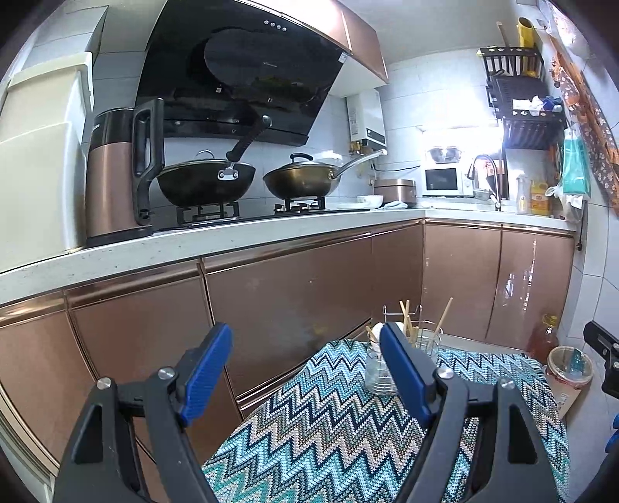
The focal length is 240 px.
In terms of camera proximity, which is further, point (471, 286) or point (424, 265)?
point (424, 265)

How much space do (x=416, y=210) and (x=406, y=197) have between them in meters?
0.540

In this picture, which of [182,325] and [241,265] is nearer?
[182,325]

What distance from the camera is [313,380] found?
468mm

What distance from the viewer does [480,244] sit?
3.183 ft

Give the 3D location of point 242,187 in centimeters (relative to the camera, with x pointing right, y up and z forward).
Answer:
(-19.1, 21.6, 66.8)

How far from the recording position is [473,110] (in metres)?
1.164

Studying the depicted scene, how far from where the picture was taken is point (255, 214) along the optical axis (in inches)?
43.85

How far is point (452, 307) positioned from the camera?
1.133 metres

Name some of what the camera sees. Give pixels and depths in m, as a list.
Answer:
- jar (377, 371): 0.395 m

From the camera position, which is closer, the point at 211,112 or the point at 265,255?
the point at 265,255

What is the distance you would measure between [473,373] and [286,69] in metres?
1.168

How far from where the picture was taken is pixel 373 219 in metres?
0.760

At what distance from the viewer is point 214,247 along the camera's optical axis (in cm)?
39.5

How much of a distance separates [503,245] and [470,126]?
39.44 inches

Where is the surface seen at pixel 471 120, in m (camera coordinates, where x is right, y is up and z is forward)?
(1.220, 1.038, 1.208)

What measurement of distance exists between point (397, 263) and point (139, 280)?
0.914 meters

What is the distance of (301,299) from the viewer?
22.40 inches
